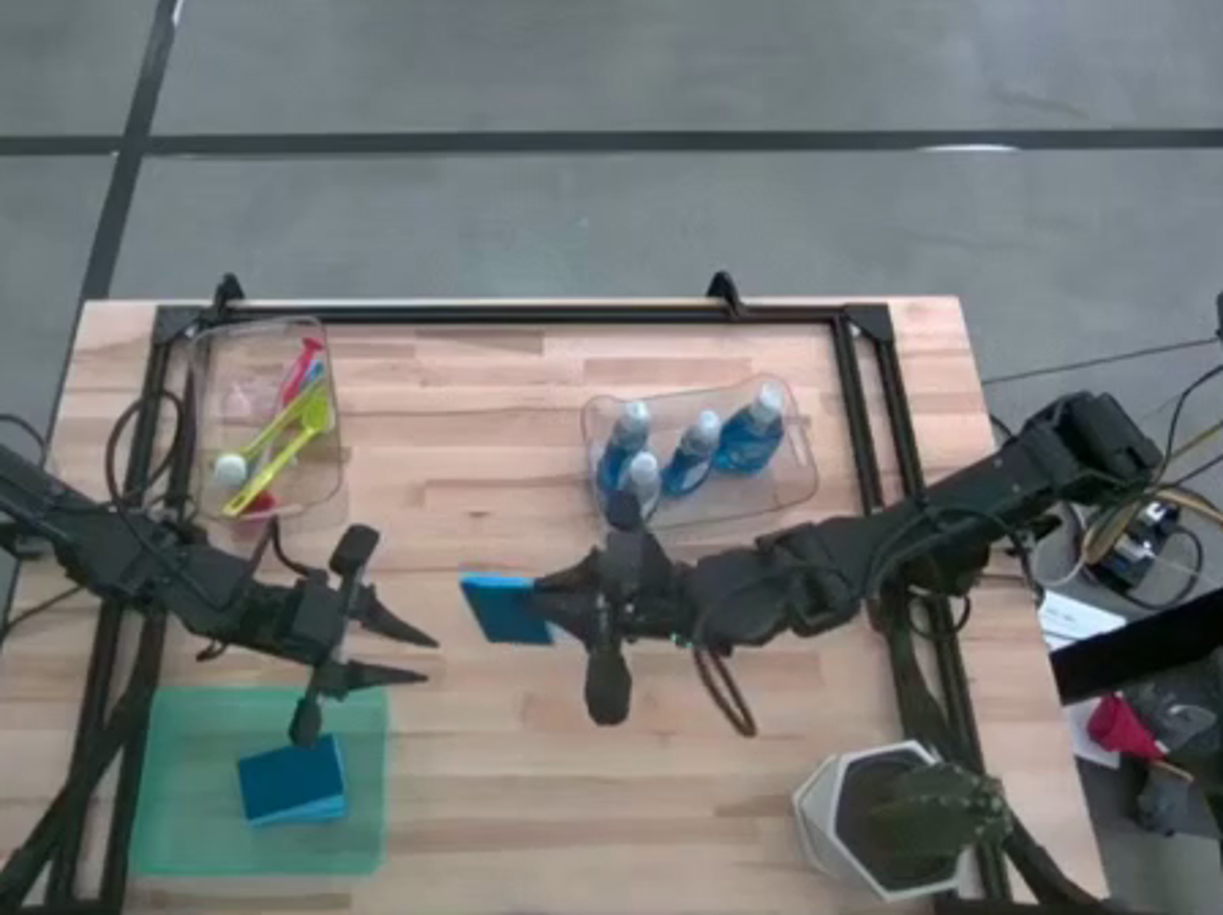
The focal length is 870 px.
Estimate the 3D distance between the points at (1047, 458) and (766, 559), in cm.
22.9
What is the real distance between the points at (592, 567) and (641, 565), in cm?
7.3
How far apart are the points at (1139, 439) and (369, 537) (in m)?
0.613
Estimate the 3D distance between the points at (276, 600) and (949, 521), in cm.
52.5
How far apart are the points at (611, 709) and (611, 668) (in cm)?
3.2
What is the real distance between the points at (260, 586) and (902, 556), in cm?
50.7
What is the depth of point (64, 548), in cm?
87.5
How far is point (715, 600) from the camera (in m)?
0.598
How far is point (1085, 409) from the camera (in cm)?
68.0
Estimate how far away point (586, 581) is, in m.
0.713
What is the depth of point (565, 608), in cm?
70.0
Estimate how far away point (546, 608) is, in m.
0.714
